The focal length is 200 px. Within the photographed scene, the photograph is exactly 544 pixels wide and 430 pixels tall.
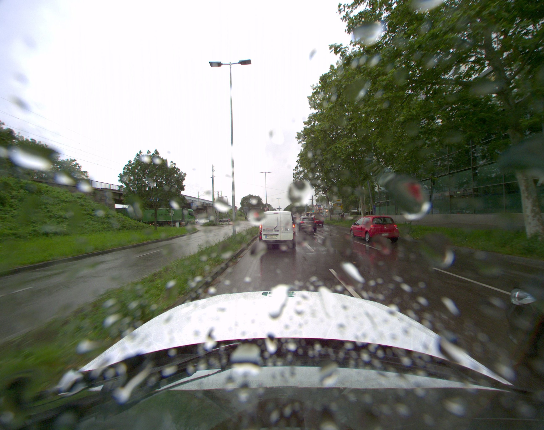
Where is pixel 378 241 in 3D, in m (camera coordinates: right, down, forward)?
(5.41, 1.43, 10.72)

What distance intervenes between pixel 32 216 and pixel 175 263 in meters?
18.6

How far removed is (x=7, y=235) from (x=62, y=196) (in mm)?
11781

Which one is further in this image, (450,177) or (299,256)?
(450,177)

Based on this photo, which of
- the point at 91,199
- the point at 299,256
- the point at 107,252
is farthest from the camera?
the point at 91,199

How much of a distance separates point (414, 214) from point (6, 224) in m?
40.0

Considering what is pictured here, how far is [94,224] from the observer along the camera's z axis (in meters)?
19.3

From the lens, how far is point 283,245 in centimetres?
892

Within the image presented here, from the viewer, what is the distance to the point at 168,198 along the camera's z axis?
80.9 ft

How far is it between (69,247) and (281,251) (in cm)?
1174

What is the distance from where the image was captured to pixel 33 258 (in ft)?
27.9

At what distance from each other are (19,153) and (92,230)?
8.63 m

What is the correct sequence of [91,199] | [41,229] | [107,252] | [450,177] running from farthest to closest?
[450,177]
[91,199]
[41,229]
[107,252]

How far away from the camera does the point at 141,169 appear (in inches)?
831

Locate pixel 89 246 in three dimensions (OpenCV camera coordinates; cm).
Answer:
(-1005, 175, 1101)

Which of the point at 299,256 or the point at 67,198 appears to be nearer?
the point at 299,256

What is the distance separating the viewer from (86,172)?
60.4 m

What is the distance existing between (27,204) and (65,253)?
13.3m

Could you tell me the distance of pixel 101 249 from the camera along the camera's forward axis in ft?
36.5

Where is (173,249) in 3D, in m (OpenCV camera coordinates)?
(-5.48, 1.89, 10.92)

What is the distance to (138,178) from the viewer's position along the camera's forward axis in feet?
71.2

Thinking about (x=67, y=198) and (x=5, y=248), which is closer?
(x=5, y=248)

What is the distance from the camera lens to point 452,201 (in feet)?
108
